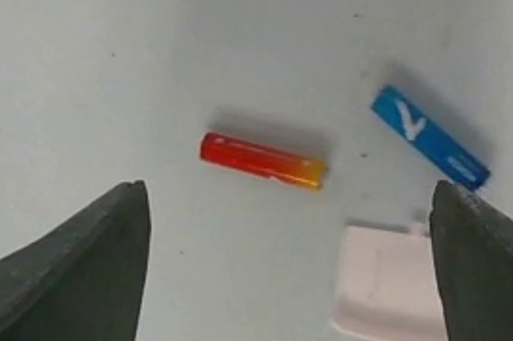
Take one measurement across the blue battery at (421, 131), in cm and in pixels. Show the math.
Physical span: about 4.2 cm
Edge pixels: (379, 95), (481, 183)
Apparent span = sqrt((481 - 379)^2 + (183 - 95)^2) = 135 px
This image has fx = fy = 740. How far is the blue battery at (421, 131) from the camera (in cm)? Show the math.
Depth = focal length * physical span / apparent span = 740 * 4.2 / 135 = 23.0 cm
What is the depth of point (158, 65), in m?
0.26
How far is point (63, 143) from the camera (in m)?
0.28
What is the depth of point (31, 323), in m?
0.08
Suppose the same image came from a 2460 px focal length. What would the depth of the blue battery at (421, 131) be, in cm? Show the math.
Depth = focal length * physical span / apparent span = 2460 * 4.2 / 135 = 76.5 cm
